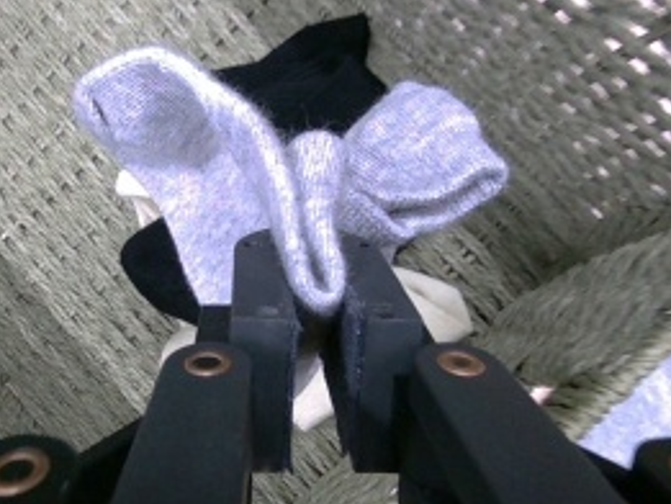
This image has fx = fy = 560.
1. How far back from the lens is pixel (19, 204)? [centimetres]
It's roughly 25.1 centimetres from the lens.
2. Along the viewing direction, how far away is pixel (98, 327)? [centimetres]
24.9 centimetres, roughly.
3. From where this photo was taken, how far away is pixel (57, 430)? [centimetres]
Somewhere near 24.3 centimetres.
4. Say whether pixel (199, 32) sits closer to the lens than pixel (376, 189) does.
No.
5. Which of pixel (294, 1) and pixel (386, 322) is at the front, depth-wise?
Pixel (386, 322) sits closer.
